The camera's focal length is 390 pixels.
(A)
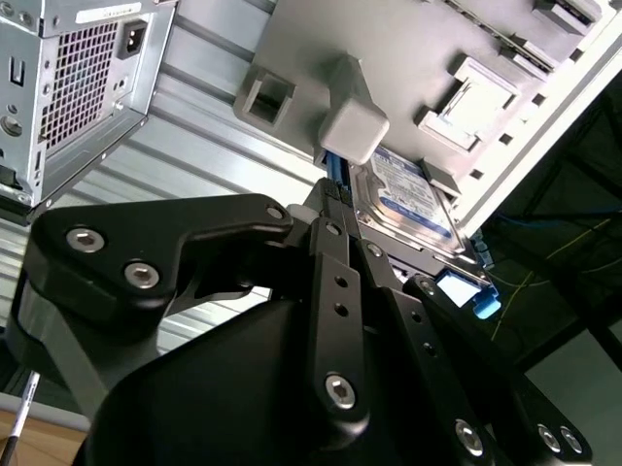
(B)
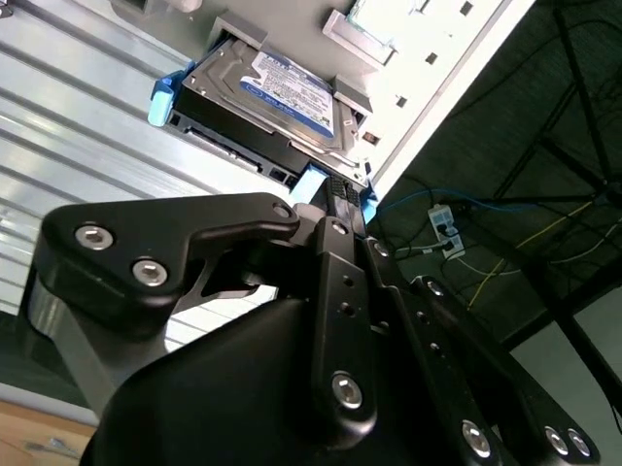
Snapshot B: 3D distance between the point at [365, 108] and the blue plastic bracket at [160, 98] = 0.16 m
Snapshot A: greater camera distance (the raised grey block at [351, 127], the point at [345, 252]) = the raised grey block at [351, 127]
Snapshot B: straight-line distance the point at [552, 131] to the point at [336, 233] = 1.30 m
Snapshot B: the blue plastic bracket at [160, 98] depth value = 0.16 m
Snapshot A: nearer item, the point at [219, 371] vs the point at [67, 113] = the point at [219, 371]
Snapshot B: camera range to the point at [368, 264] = 0.12 m
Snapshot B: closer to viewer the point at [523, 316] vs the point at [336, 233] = the point at [336, 233]
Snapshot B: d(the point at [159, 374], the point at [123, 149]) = 0.34 m
